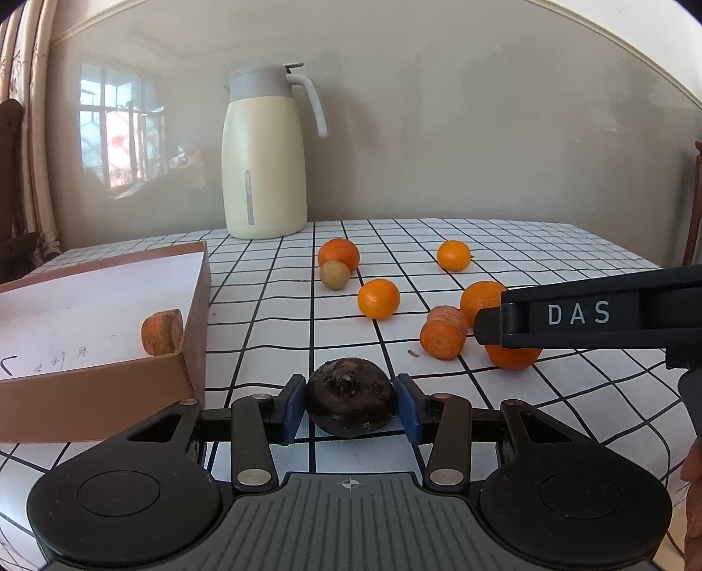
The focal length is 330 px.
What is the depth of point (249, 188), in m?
0.429
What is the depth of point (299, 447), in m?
0.141
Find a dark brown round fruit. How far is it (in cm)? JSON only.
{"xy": [349, 395], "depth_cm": 12.7}
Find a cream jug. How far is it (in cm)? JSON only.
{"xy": [263, 166], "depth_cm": 42.5}
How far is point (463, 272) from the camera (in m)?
0.339
